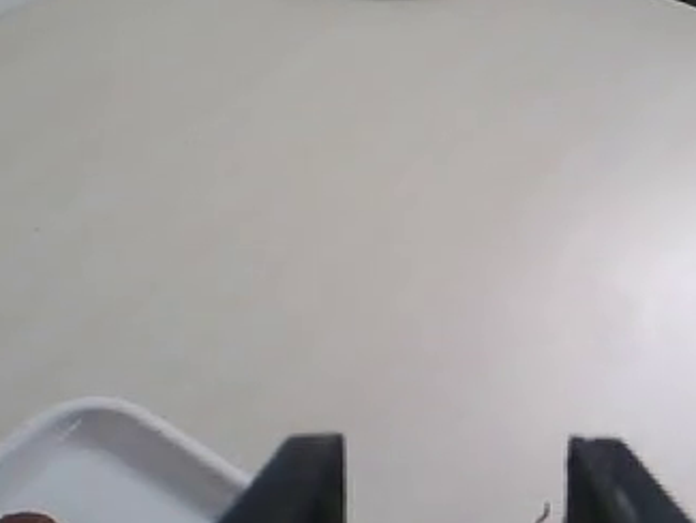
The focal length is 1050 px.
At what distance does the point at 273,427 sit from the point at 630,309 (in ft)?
0.659

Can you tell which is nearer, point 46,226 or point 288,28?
point 46,226

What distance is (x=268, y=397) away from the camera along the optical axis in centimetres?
47.4

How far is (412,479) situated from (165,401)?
111 mm

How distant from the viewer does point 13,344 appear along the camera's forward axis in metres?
0.486

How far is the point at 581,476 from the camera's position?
105 millimetres

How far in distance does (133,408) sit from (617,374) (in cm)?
22.5

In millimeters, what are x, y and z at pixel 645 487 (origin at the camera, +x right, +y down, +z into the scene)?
(29, 22, 101)

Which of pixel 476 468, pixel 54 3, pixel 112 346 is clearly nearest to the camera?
pixel 476 468

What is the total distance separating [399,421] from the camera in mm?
469

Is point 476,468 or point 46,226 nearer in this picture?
point 476,468

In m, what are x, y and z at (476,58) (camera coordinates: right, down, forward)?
(0.089, -0.141, 0.725)

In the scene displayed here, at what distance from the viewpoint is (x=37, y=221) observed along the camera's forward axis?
1.810 feet

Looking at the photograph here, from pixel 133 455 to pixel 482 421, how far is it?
150 mm

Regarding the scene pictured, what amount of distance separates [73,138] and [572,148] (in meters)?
0.297

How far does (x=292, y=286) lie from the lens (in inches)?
20.92

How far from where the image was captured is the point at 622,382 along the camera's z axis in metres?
0.499

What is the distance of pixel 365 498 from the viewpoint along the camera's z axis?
437 millimetres

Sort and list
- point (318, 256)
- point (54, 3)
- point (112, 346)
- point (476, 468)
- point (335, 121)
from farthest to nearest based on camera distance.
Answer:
point (54, 3)
point (335, 121)
point (318, 256)
point (112, 346)
point (476, 468)

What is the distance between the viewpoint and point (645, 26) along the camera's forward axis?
0.789 meters

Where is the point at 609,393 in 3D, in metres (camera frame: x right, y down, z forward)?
(0.124, 0.063, 0.494)

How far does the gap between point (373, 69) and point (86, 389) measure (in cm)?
32.1

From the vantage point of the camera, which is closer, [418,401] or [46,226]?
[418,401]
